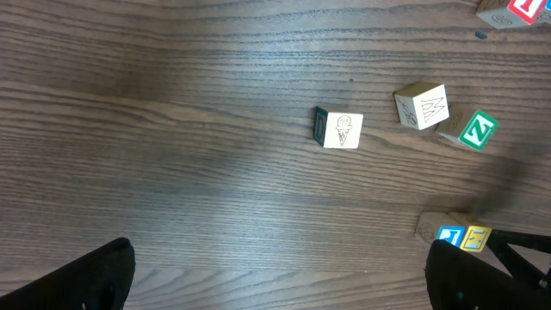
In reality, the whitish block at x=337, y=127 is 0.038 m wide.
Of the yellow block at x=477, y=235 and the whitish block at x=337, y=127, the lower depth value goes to the whitish block.
